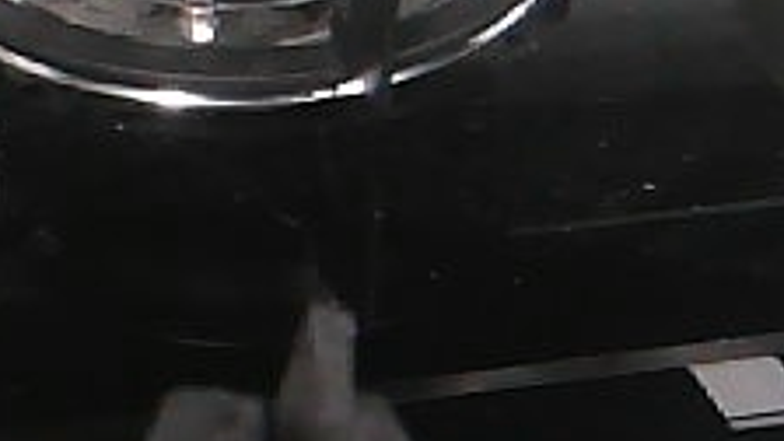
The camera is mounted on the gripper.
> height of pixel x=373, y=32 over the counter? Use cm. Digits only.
2
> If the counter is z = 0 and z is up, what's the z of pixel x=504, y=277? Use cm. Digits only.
0
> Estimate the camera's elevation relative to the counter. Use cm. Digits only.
24
